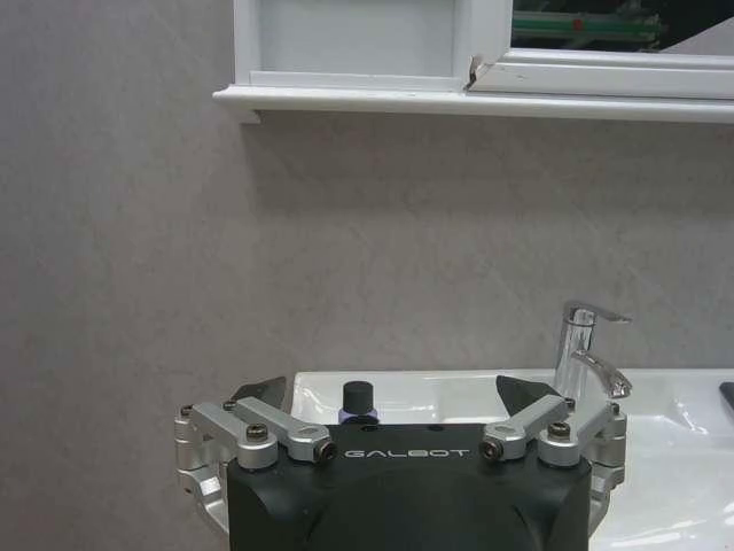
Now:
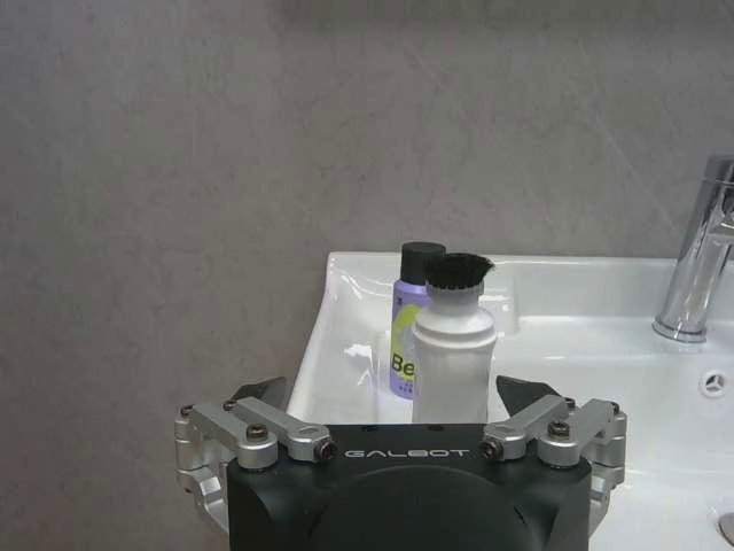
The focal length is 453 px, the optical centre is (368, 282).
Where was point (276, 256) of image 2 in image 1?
[254, 376]
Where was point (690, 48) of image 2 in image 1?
[550, 223]
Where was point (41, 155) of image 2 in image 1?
[71, 303]
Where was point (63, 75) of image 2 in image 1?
[94, 245]
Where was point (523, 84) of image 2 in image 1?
[436, 248]
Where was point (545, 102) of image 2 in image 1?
[453, 260]
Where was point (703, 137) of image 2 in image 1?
[568, 281]
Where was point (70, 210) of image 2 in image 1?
[90, 344]
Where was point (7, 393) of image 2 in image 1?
[18, 497]
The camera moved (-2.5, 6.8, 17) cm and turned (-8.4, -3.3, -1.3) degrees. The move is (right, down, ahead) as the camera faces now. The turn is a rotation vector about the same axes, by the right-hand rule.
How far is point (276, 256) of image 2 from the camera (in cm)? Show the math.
Match in image 1: (254, 376)
Lens distortion: small
Without the rotation = (254, 376) rotated by (8.4, 3.3, 1.3) degrees = (282, 305)
Parallax in y = 305 - 256 = 49 px
Pixels from centre = 305 - 282 = 23 px
Depth = (focal length · move down - pixels from centre · move ahead) / parallax = (453 · 6.8 - 23 · 17) / 49 = (3080.4 - 391) / 49 = 2689.4 / 49 = 54.9 cm
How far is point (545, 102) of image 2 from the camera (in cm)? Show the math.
Match in image 1: (453, 260)
Lens distortion: small
Without the rotation = (453, 260) rotated by (8.4, 3.3, 1.3) degrees = (483, 194)
Parallax in y = 194 - 102 = 92 px
Pixels from centre = 194 - 282 = -88 px
Depth = (focal length · move down - pixels from centre · move ahead) / parallax = (453 · 6.8 - (-88) · 17) / 92 = (3080.4 - (-1496)) / 92 = 4576.4 / 92 = 49.7 cm
